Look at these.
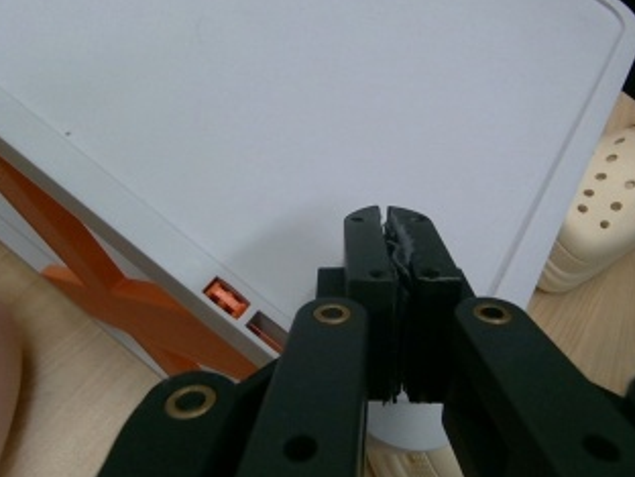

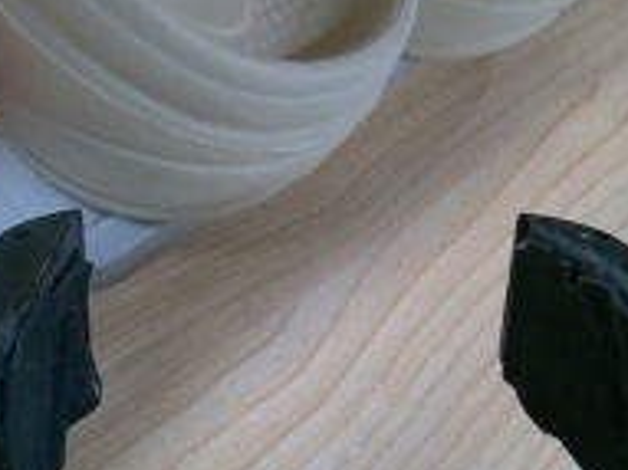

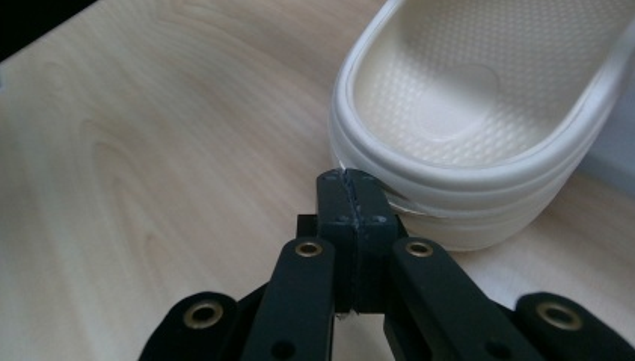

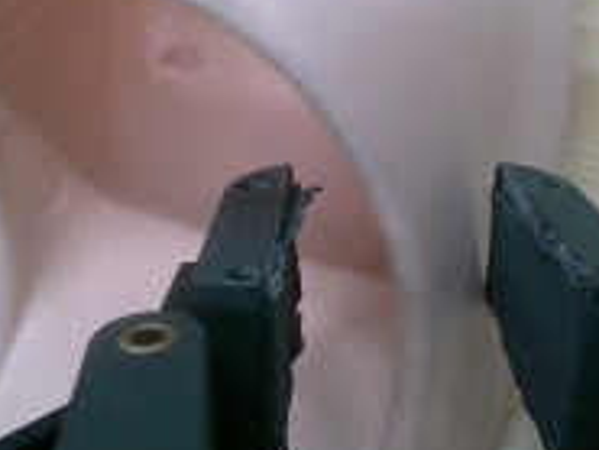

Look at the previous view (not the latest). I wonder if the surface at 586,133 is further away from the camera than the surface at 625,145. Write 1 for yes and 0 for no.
0
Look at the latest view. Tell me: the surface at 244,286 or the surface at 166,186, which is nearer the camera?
The surface at 244,286
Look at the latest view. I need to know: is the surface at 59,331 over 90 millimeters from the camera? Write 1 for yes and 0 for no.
1
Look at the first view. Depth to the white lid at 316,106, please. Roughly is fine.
131 millimeters
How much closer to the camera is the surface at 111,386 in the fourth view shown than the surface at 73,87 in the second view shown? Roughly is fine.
57 millimeters
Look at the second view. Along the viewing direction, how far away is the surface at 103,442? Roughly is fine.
142 millimeters
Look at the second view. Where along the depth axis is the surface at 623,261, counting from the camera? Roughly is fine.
88 millimeters
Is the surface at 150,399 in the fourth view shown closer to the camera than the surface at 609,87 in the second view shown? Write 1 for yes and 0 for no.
1
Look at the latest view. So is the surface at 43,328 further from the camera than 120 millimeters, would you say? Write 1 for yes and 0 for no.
1
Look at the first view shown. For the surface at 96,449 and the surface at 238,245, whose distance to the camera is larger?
The surface at 96,449
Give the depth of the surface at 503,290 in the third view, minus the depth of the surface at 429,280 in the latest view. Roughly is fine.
35 millimeters
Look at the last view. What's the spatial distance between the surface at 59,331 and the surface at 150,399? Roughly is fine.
100 millimeters
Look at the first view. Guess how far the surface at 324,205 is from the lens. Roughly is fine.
116 millimeters
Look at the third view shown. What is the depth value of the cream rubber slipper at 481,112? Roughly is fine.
132 millimeters
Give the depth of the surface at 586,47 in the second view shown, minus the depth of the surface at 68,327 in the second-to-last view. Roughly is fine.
118 millimeters
